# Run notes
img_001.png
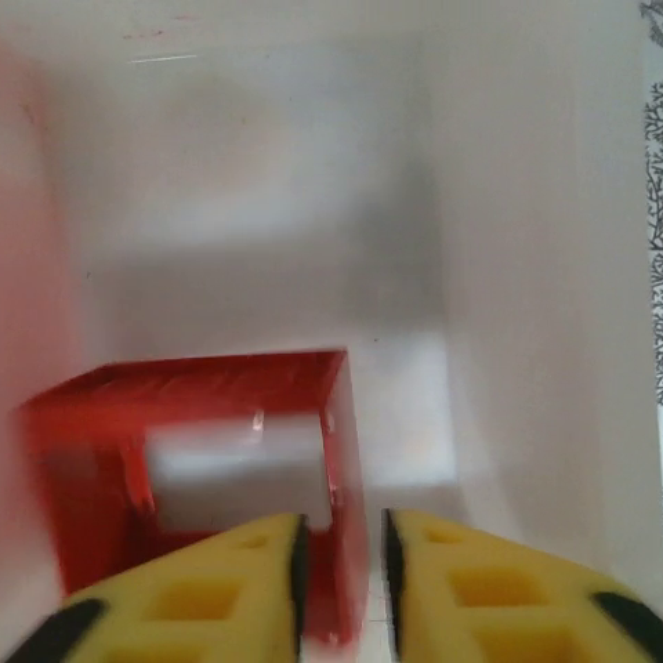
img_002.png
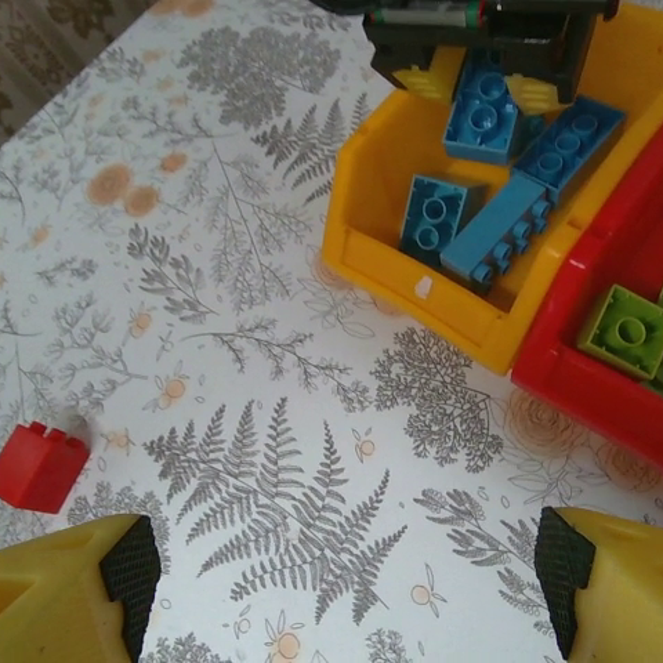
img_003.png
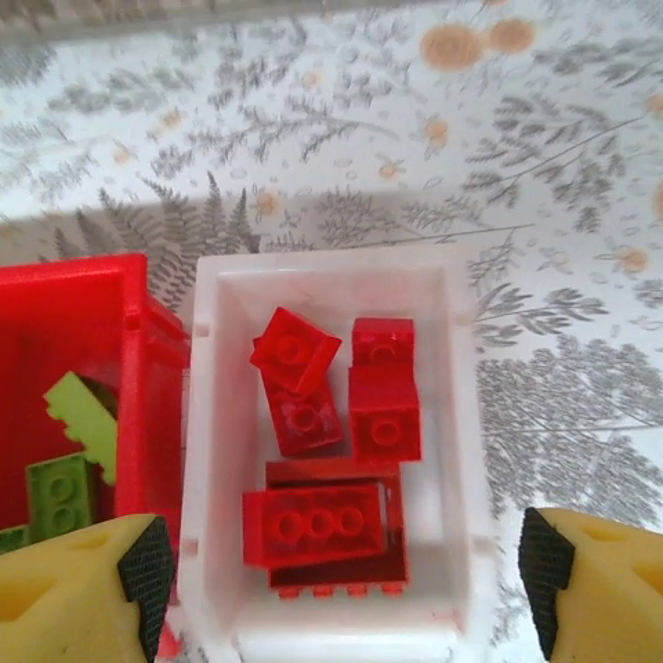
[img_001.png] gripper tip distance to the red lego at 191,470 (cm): 6.9
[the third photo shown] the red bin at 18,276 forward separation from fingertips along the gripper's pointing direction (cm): 16.8
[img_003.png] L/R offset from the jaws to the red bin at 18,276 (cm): left by 14.9
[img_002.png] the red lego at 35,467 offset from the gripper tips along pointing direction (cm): 16.6
